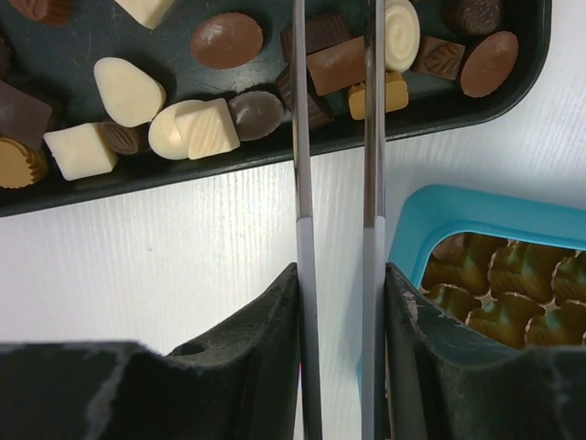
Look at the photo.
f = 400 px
so is the black tray @ (57, 52) left of the tool tip or what
Yes or no?
Answer: Yes.
quick check: the chocolate @ (226, 41) left or right of the tool tip
Answer: Left, I think.
remaining TCP advance to the chocolate @ (226, 41)?
Answer: Still 110 millimeters.
How far ahead, along the approach direction, is the black tray @ (57, 52) from the gripper fingers?
Answer: Around 119 millimeters forward.
